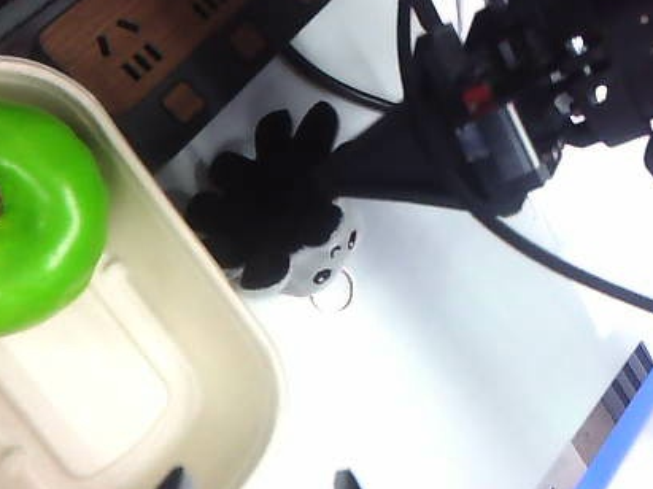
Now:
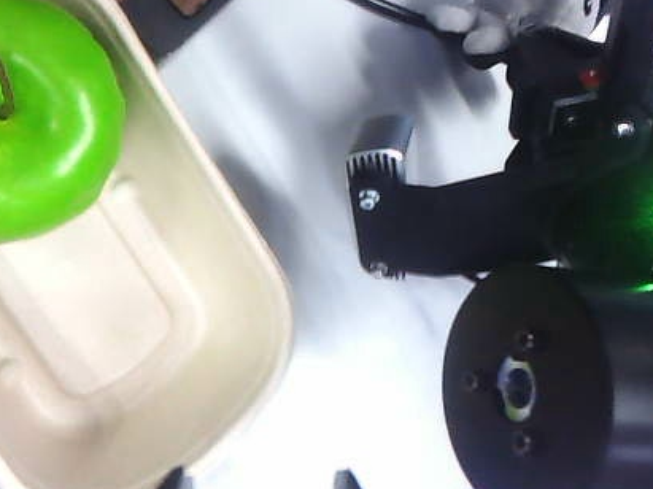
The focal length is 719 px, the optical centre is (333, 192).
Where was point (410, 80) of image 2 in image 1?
hidden
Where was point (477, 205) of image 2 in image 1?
moved
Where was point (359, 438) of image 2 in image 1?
out of view
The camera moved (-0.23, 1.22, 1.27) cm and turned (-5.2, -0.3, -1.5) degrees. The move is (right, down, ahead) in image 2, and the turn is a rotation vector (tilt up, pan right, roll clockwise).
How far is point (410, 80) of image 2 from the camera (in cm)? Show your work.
In image 1: hidden, so can't triangulate
Depth by eye ≈ 37.4 cm
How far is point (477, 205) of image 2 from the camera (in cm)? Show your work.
In image 1: it moved, so can't triangulate
Depth by eye ≈ 25.3 cm
